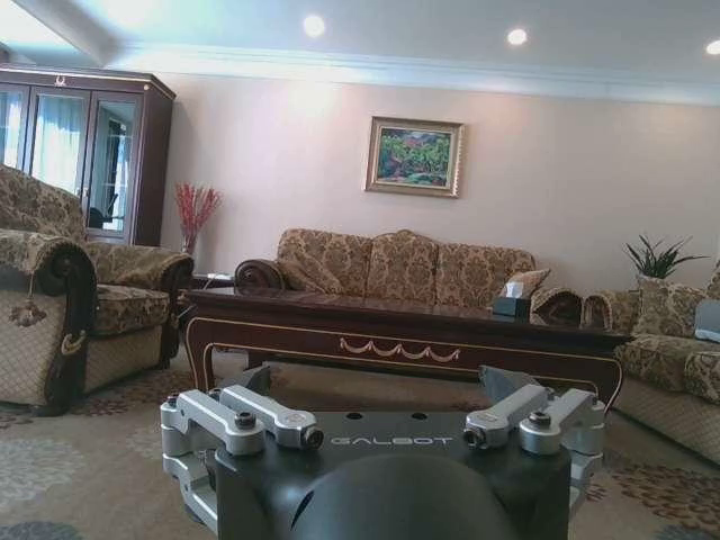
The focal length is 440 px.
Query: Which is nearest the camera out of the surface at (78, 153) and the surface at (243, 281)? Reply in plain English.
Result: Closer: the surface at (243, 281)
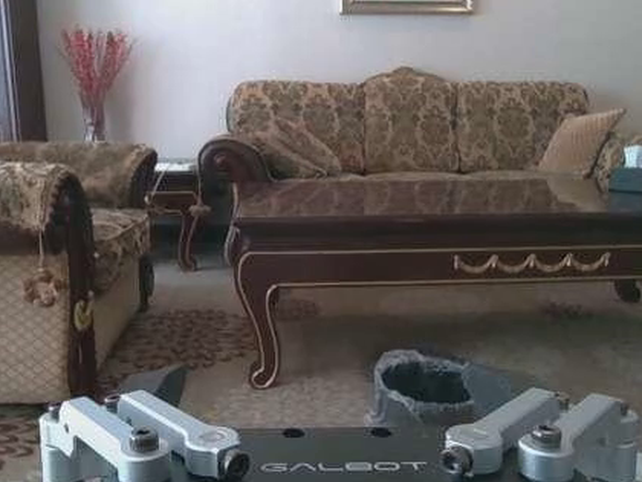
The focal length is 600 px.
Query: Which is nearest the camera out of the surface at (491, 227) and the surface at (142, 190)? Reply in plain English.
Result: Closer: the surface at (491, 227)
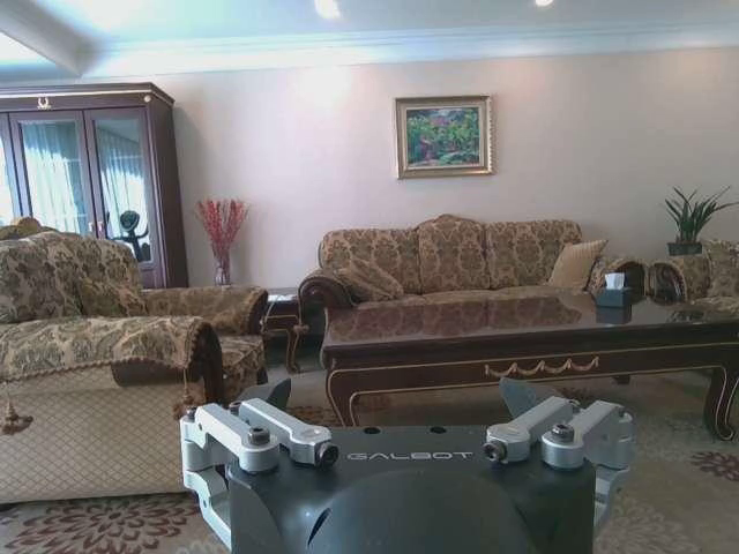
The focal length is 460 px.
Query: Which is nearest the camera out of the surface at (635, 81) and the surface at (344, 358)? Reply in plain English.
Result: Closer: the surface at (344, 358)
